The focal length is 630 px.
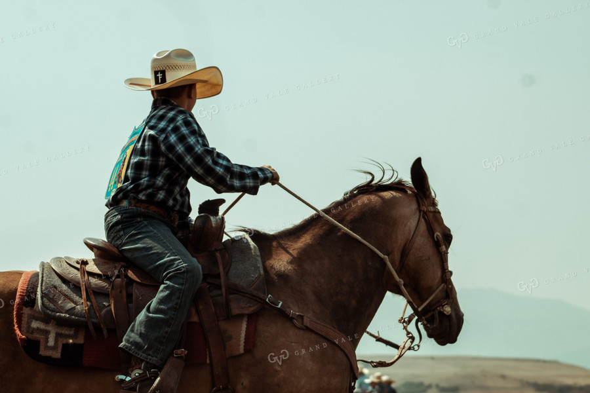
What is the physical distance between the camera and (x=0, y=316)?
4.95 m

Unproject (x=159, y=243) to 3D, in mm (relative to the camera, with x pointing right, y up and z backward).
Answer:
(-1105, -388, -5145)

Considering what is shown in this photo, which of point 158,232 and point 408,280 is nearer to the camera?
point 158,232

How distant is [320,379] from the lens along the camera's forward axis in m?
5.22

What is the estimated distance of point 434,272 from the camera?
6.33 m

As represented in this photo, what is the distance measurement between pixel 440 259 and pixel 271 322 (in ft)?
6.68

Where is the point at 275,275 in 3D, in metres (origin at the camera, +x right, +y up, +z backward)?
(-0.17, -0.70, -5.55)

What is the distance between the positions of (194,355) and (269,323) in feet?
2.17

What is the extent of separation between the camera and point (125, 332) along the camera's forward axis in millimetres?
4984

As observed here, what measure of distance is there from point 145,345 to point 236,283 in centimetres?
89

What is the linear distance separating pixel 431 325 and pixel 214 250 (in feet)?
8.14

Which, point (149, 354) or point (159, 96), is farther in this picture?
point (159, 96)

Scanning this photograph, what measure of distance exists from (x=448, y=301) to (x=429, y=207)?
3.19 ft

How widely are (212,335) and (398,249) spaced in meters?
2.10

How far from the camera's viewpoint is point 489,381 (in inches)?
1411

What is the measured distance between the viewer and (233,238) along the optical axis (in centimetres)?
572

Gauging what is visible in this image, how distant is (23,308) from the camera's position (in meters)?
4.96

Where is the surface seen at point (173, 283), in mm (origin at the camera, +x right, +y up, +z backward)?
(-958, -690, -4969)

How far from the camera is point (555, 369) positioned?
1518 inches

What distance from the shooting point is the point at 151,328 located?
488 centimetres

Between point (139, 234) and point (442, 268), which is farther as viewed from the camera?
point (442, 268)
